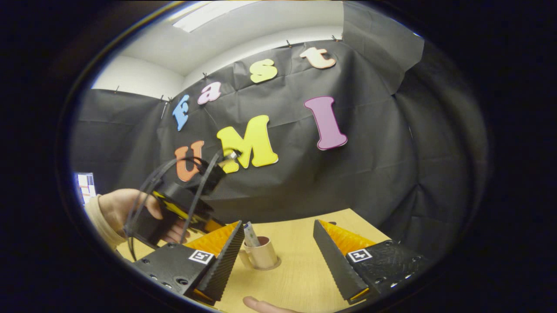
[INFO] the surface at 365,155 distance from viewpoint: 22.7 inches
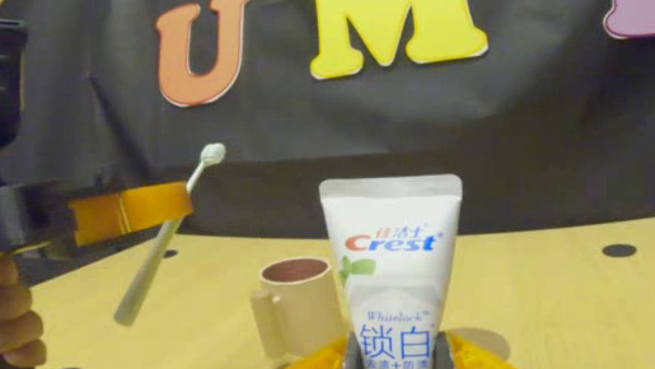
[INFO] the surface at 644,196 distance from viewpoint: 22.1 inches
